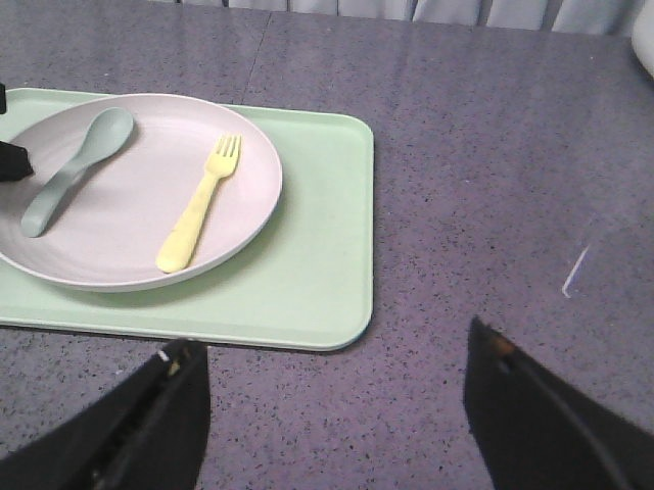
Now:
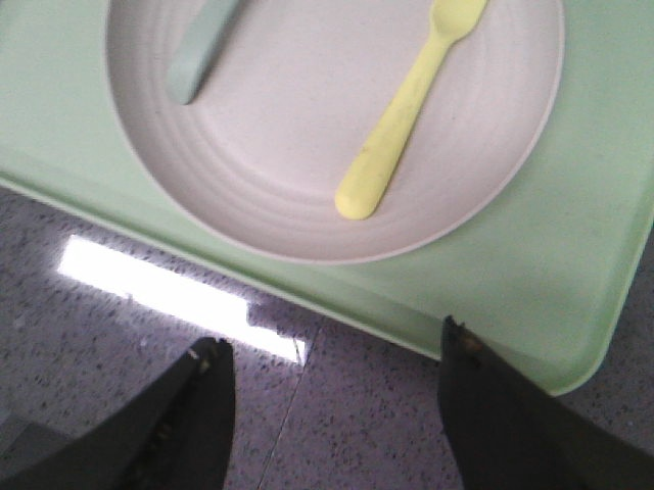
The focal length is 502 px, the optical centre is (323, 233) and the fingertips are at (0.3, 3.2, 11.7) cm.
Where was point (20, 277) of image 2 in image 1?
out of view
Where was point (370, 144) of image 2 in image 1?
[176, 227]
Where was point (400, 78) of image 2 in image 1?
[190, 196]
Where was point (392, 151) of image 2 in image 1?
[193, 228]
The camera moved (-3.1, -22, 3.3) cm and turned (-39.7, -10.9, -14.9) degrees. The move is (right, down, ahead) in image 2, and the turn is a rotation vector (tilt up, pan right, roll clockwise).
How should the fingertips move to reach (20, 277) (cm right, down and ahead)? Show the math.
Same point in image 1: out of view, so can't triangulate
Depth by eye ≈ 27.3 cm
Right of the camera ≈ -16.3 cm
Down from the camera ≈ 2.4 cm
From the fingertips = (right, down, depth) − fingertips = (-16.3, 2.4, 27.3) − (0.3, 3.2, 11.7) = (-16.6, -0.8, 15.6) cm
Between the fingers? no
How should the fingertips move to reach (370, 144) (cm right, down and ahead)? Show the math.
Same point in image 1: (176, 227)
Lens distortion: small
Without the rotation = (176, 227) rotated by (39.7, 10.9, 14.9) degrees = (311, -222)
Disparity in y = -222 − 144 = -366 px
Pixels from centre = -222 − 233 = -455 px
Depth = (focal length × move down − pixels from centre × move ahead) ÷ disparity = (502 × (-22) − (-455) × 3.3) ÷ (-366) = (-11044 − (-1501.5)) ÷ (-366) = -9542.5 ÷ (-366) = 26.1 cm
Right of the camera = (x − centre x) × depth ÷ focal length = (370 − 323) × 26.1 ÷ 502 = 2.4 cm
Down from the camera = (y − centre y) × depth ÷ focal length = (144 − 233) × 26.1 ÷ 502 = -4.6 cm
From the fingertips = (right, down, depth) − fingertips = (2.4, -4.6, 26.1) − (0.3, 3.2, 11.7) = (2.1, -7.8, 14.4) cm
Between the fingers? no
